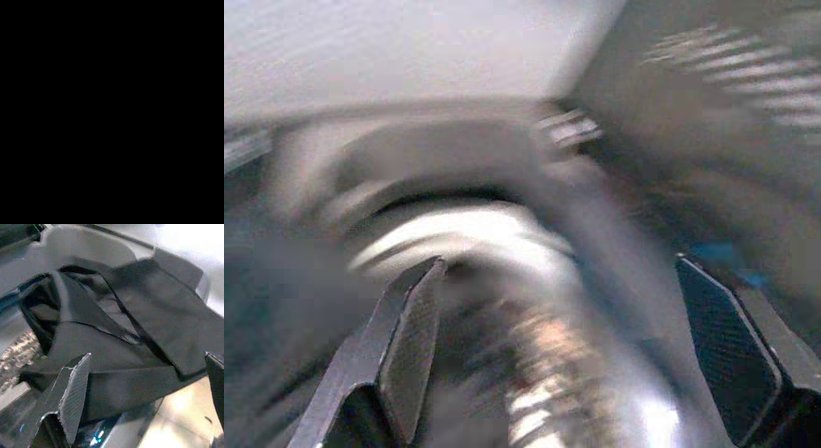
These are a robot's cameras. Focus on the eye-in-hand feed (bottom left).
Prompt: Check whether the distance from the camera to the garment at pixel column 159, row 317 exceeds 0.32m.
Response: no

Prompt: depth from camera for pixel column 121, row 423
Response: 16.3cm

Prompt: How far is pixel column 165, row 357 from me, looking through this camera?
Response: 17.3cm

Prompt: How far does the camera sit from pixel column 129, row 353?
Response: 15.8cm

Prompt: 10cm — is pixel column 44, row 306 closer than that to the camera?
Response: no

